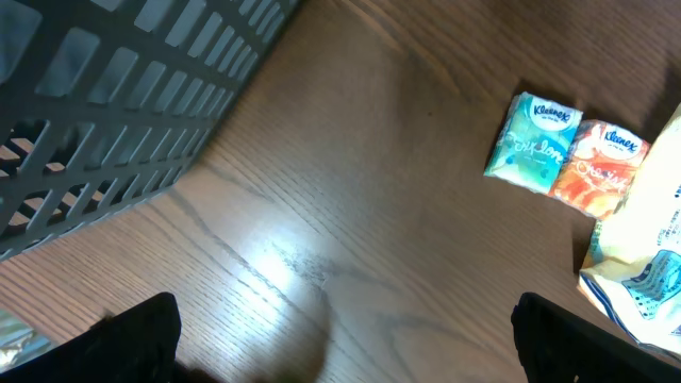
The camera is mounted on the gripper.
In camera coordinates, the teal packet at x=543, y=122 has a depth of 28cm.
A gripper closing on the teal packet at x=543, y=122 needs an opening of about 5cm.
